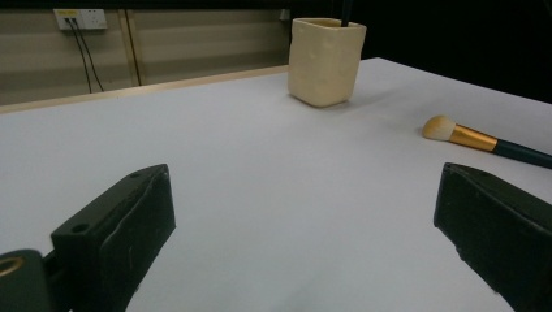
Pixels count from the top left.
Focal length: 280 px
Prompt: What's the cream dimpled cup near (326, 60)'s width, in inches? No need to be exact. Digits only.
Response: 4

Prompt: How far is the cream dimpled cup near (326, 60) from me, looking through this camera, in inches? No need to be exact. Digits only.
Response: 14

